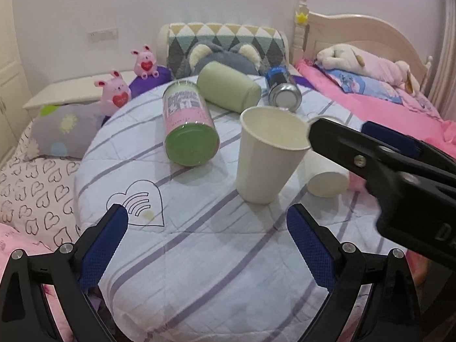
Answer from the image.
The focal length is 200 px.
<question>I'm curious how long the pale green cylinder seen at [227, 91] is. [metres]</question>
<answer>0.118 metres.</answer>
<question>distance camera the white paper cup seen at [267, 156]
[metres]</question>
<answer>0.159 metres.</answer>
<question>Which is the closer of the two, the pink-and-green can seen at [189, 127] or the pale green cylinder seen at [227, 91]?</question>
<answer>The pink-and-green can.</answer>
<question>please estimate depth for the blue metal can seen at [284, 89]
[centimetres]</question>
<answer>33.4 centimetres.</answer>
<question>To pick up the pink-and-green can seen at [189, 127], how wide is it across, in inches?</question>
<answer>2.3 inches.</answer>
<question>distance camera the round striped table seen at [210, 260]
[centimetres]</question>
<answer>15.9 centimetres.</answer>
